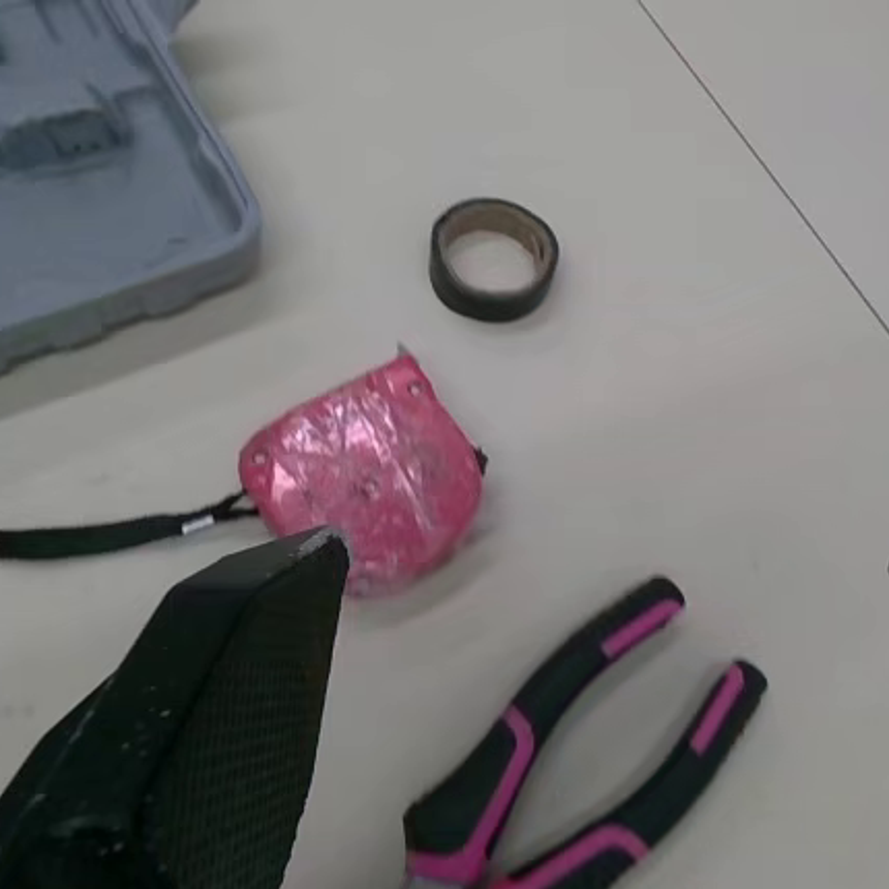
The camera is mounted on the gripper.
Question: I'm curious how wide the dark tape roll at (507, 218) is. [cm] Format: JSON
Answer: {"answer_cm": 4.0}

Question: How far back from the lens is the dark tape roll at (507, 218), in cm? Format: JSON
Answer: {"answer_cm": 26.7}

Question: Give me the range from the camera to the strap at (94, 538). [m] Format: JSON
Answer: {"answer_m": 0.207}

